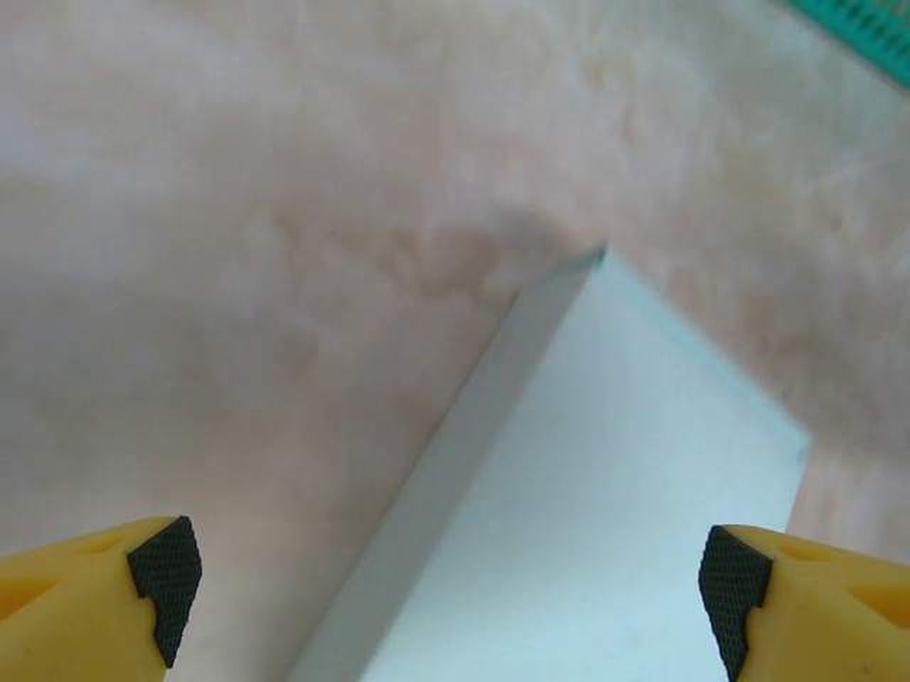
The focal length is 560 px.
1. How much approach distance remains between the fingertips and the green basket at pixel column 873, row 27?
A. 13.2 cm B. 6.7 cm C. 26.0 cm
C.
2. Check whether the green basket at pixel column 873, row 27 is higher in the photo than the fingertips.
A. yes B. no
A.
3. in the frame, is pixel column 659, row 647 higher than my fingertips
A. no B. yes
A.
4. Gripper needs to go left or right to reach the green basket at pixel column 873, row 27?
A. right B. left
A.
